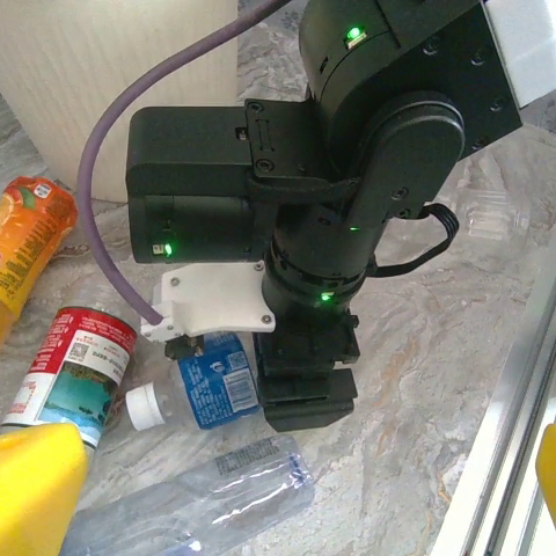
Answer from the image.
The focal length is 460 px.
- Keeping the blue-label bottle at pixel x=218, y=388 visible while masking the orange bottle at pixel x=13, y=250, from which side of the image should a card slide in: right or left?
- left
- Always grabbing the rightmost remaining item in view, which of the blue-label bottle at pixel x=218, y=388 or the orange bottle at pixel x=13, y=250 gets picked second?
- the orange bottle
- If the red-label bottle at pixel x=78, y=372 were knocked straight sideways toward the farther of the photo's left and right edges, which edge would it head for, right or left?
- right
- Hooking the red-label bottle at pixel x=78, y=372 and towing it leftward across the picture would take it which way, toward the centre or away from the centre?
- away from the centre
